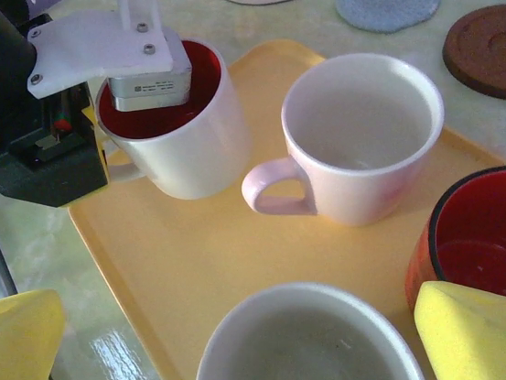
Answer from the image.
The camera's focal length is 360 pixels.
**Is the plain white cup seen at (x=312, y=338)'s center x pixel coordinate less than the red cup seen at (x=472, y=236)'s? Answer in JSON.**
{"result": "yes"}

**Measuring distance in pixels from the image's bottom edge, which of the pinkish white cup seen at (x=362, y=154) or the plain white cup seen at (x=312, y=338) is closer? Answer in JSON.**
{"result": "the plain white cup"}

**In standard pixel coordinates, does the red cup seen at (x=472, y=236) have a smaller x-coordinate than the plain white cup seen at (x=312, y=338)? Answer in JSON.**
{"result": "no"}

**Could a small rightward step, from the camera's view, help line the gripper up with the pinkish white cup seen at (x=362, y=154)? Answer in JSON.**
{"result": "yes"}

